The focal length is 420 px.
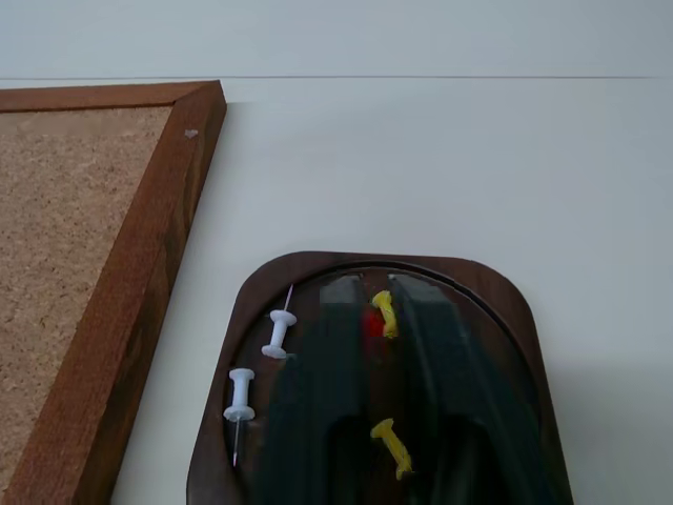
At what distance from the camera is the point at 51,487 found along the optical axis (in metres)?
0.100

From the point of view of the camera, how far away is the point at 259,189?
0.178 m

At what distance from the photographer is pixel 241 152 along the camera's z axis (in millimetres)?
195

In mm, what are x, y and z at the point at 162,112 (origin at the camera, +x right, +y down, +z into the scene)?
(-79, -66, 195)

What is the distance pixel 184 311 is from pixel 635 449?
0.138 metres

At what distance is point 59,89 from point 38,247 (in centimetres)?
10.9

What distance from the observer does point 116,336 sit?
122 millimetres

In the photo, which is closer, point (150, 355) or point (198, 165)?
point (150, 355)

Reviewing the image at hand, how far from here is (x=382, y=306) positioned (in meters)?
0.109

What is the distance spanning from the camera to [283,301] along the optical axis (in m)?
0.129

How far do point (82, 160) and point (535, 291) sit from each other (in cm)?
18.8

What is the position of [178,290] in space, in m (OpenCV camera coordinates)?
(-0.053, 0.014, 0.145)

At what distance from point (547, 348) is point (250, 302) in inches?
3.66

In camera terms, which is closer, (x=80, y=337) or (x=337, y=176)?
(x=80, y=337)

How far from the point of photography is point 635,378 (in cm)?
12.1

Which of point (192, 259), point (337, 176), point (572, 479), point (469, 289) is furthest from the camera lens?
point (337, 176)

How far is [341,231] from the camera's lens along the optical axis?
0.161 meters

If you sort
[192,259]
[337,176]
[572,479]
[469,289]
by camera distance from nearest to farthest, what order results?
1. [572,479]
2. [469,289]
3. [192,259]
4. [337,176]

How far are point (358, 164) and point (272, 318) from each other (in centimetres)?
9.2

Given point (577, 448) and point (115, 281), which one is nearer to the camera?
point (577, 448)

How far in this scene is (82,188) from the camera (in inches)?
6.51

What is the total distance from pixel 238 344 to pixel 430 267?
0.211ft

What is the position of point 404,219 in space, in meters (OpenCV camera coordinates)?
(0.029, -0.013, 0.165)
